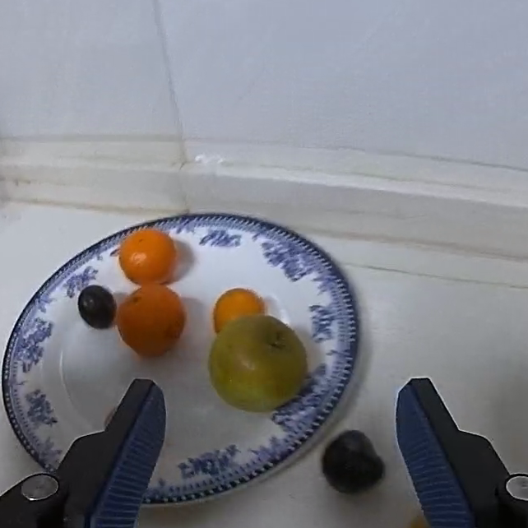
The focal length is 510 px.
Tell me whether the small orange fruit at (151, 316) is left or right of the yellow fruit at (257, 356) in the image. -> Left
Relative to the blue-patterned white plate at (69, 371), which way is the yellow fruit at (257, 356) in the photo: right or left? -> Right
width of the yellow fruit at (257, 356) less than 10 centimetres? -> Yes
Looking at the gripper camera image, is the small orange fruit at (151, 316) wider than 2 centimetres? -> Yes
